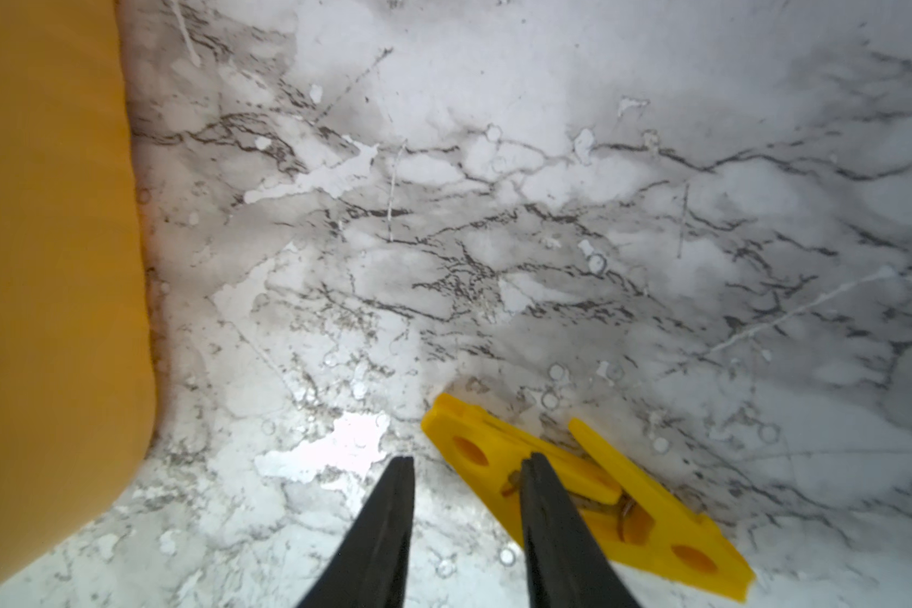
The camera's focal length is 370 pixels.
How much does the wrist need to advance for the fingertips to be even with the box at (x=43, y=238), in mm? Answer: 21
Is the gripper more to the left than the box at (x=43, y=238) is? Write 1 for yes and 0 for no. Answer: 0
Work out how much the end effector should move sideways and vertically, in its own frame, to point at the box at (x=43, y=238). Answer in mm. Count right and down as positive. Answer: [-106, -54]
